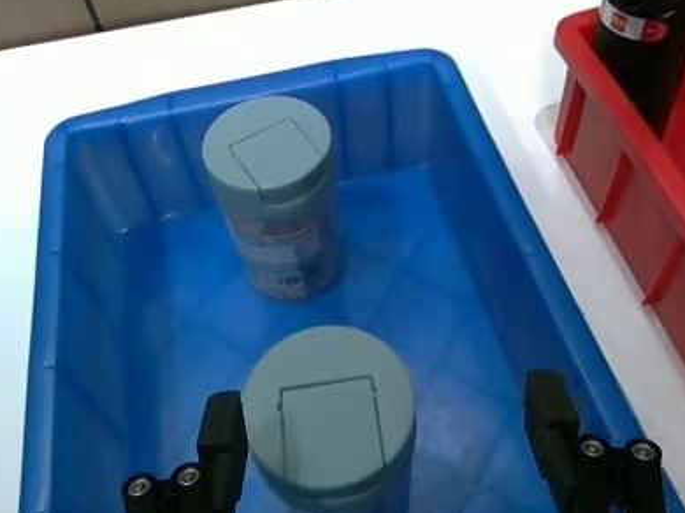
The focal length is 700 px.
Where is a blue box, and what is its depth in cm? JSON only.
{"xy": [151, 322], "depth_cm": 29.5}
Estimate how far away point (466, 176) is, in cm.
28.3
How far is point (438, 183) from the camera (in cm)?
33.1
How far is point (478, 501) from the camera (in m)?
0.244
